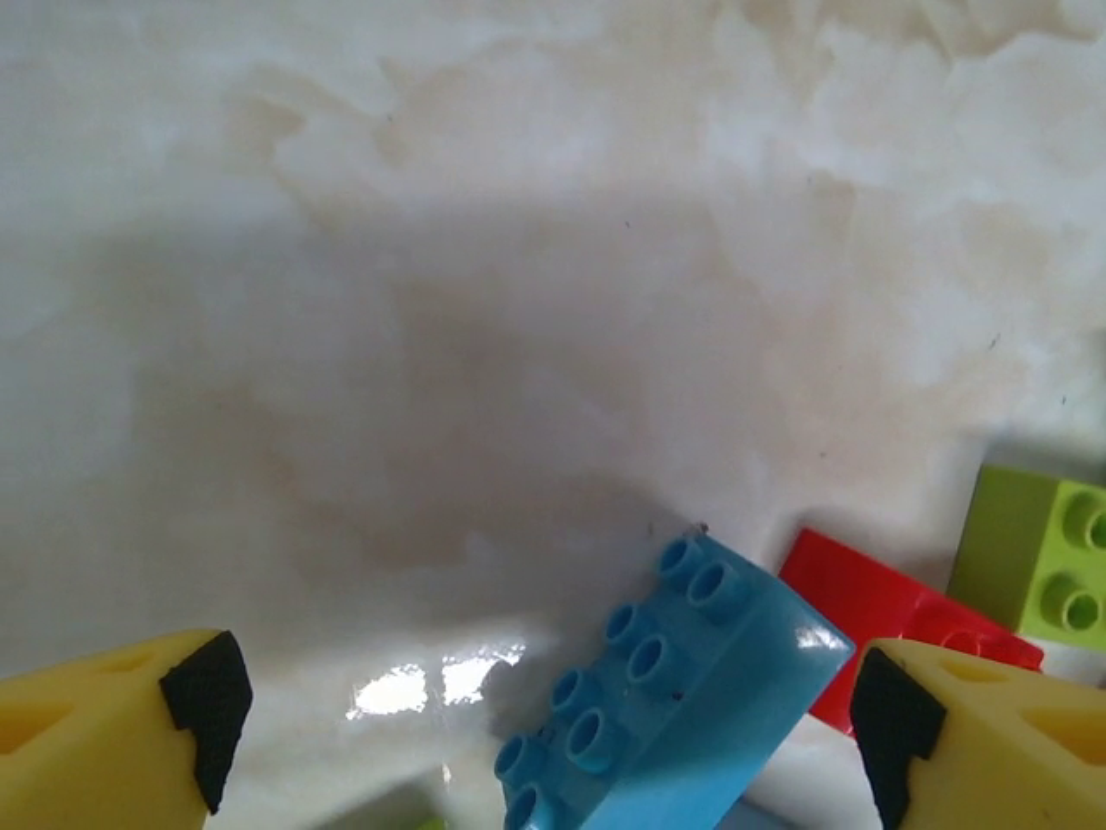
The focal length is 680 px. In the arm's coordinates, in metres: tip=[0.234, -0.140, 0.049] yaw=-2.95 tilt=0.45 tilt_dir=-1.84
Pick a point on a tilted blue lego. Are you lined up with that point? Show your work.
Tilted blue lego: at (674, 709)
Going straight down, the gripper lands at: (505, 586)
Offset right in the image ≈ 0.023 m
Offset up in the image ≈ -0.014 m
Image right, in the arm's axes = (cos(yaw), sin(yaw)) = (cos(-2.95), sin(-2.95)) = (-0.982, -0.190)
Image up, in the arm's axes = (-sin(yaw), cos(yaw)) = (0.190, -0.982)
Move = offset right · image right + offset up · image up = 0.023 · (-0.982, -0.190) + (-0.014) · (0.190, -0.982) = (-0.025, 0.009) m
Goal = tip + move = (0.234, -0.140) + (-0.025, 0.009) = (0.209, -0.131) m
Length of the move = √((-0.025)² + 0.009²) = 0.027 m
Lined up (within 0.02 m)? 0.027 ≥ 0.02, so no
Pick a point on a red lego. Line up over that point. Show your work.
Red lego: at (882, 606)
Going straight down, the gripper lands at: (505, 586)
Offset right in the image ≈ 0.069 m
Offset up in the image ≈ -0.002 m
Image right, in the arm's axes = (cos(yaw), sin(yaw)) = (cos(-2.95), sin(-2.95)) = (-0.982, -0.190)
Image up, in the arm's axes = (-sin(yaw), cos(yaw)) = (0.190, -0.982)
Move = offset right · image right + offset up · image up = 0.069 · (-0.982, -0.190) + (-0.002) · (0.190, -0.982) = (-0.068, -0.011) m
Goal = tip + move = (0.234, -0.140) + (-0.068, -0.011) = (0.166, -0.151) m
Length of the move = √((-0.068)² + (-0.011)²) = 0.069 m
Lined up before the move (within 0.02 m)? 0.069 ≥ 0.02, so no
